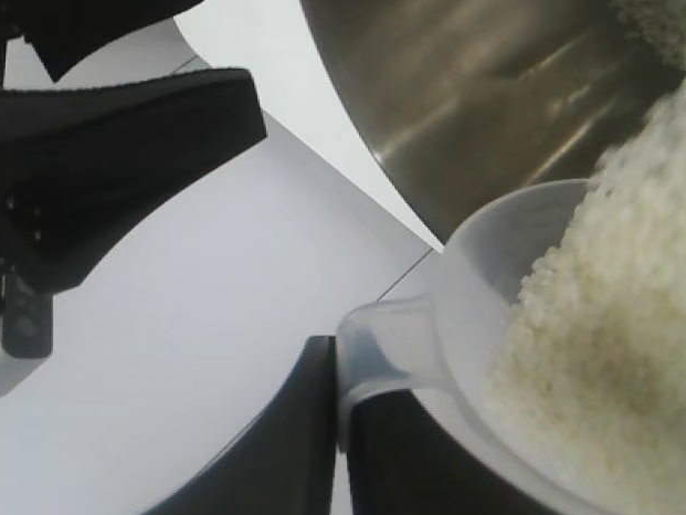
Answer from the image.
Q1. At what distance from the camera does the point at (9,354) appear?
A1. ~18.3 cm

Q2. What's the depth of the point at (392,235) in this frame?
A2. ~58.6 cm

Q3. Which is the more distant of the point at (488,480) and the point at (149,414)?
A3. The point at (149,414)

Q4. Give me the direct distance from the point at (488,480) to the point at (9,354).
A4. ~16.7 cm

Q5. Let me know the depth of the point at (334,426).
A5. ~9.7 cm

